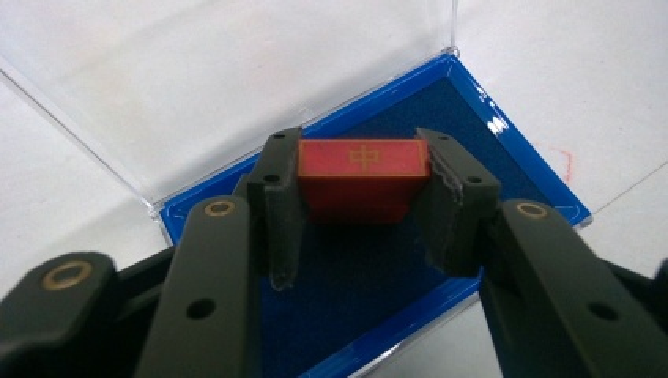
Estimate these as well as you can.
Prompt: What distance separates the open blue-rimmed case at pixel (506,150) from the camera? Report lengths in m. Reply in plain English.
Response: 0.129 meters or so.

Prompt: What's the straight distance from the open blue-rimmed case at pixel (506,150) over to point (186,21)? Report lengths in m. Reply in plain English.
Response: About 0.163 meters, straight-line.

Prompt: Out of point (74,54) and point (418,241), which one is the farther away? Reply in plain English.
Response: Point (74,54), I'd say.

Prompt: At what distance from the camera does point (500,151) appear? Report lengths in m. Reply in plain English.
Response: That's 0.129 meters.

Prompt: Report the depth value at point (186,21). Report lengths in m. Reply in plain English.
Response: I'd say 0.172 meters.

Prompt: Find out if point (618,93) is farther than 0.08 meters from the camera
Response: Yes

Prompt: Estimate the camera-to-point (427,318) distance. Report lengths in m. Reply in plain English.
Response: I'd say 0.110 meters.

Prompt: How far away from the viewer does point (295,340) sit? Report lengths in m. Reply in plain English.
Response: Roughly 0.110 meters from the viewpoint.

